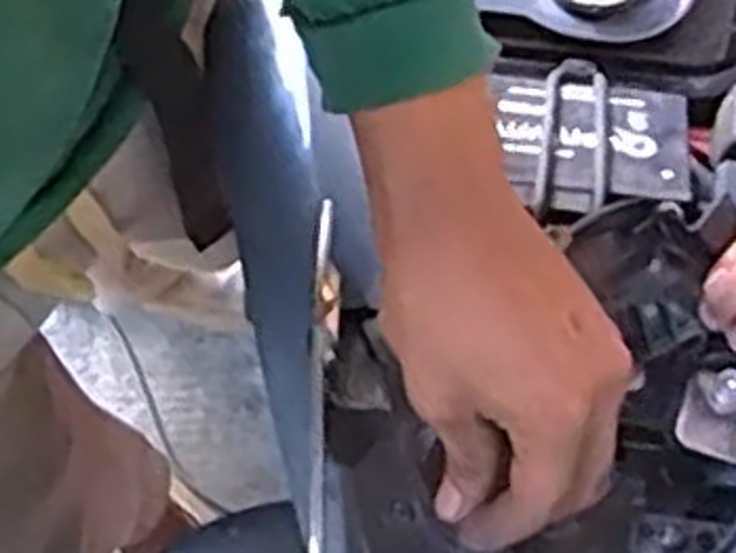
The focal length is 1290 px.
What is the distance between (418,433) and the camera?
0.541m

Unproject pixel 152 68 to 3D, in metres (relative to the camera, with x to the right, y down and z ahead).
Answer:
(-0.089, -0.086, 0.527)

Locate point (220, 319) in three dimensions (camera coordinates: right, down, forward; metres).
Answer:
(-0.160, 0.046, 1.399)

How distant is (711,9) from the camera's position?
708 millimetres

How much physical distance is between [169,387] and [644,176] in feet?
2.935

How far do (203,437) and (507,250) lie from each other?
0.999m

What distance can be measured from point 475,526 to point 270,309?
0.137 metres

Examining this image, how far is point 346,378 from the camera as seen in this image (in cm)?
54.8

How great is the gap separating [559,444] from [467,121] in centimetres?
11.8

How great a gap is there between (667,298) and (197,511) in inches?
36.65

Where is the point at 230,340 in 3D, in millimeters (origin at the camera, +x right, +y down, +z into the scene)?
(-151, 70, 1423)

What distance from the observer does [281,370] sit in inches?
21.90

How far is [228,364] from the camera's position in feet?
4.669

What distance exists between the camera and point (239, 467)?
1.412 meters

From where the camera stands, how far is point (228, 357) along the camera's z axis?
142.3 centimetres

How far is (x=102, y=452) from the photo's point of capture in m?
1.008

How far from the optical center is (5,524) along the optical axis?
0.728 metres
